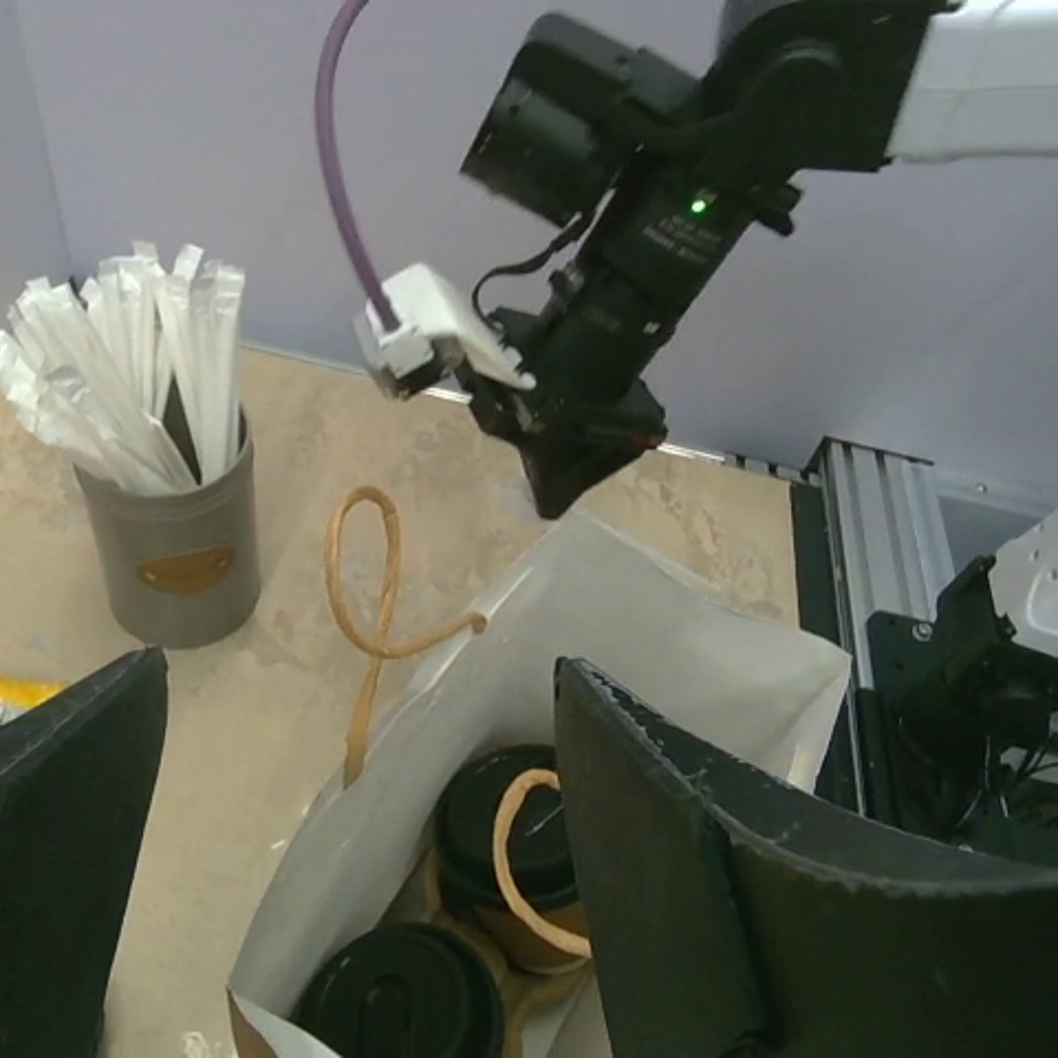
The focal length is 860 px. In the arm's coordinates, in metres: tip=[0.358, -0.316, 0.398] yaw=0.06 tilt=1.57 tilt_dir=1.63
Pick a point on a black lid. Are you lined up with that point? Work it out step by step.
Black lid: pixel (406, 990)
Going straight down, the gripper lands at: (343, 1033)
Offset right in the picture ≈ 0.026 m
Offset up in the picture ≈ 0.014 m
Picture right, in the arm's axes = (cos(yaw), sin(yaw)) = (cos(0.06), sin(0.06)) = (0.998, 0.060)
Picture up, in the arm's axes = (-sin(yaw), cos(yaw)) = (-0.060, 0.998)
Move = offset right · picture right + offset up · picture up = 0.026 · (0.998, 0.060) + 0.014 · (-0.060, 0.998) = (0.025, 0.016) m
New position = tip + move = (0.358, -0.316) + (0.025, 0.016) = (0.383, -0.300) m
Distance to move = √(0.025² + 0.016²) = 0.030 m
Lined up (within 0.02 m)? 0.030 ≥ 0.02, so no
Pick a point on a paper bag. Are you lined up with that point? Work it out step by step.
Paper bag: pixel (754, 684)
Going straight down, the gripper lands at: (343, 1033)
Offset right in the picture ≈ 0.152 m
Offset up in the picture ≈ 0.092 m
Picture right, in the arm's axes = (cos(yaw), sin(yaw)) = (cos(0.06), sin(0.06)) = (0.998, 0.060)
Picture up, in the arm's axes = (-sin(yaw), cos(yaw)) = (-0.060, 0.998)
Move = offset right · picture right + offset up · picture up = 0.152 · (0.998, 0.060) + 0.092 · (-0.060, 0.998) = (0.146, 0.101) m
New position = tip + move = (0.358, -0.316) + (0.146, 0.101) = (0.504, -0.215) m
Distance to move = √(0.146² + 0.101²) = 0.178 m
Lined up (within 0.02 m)? 0.178 ≥ 0.02, so no
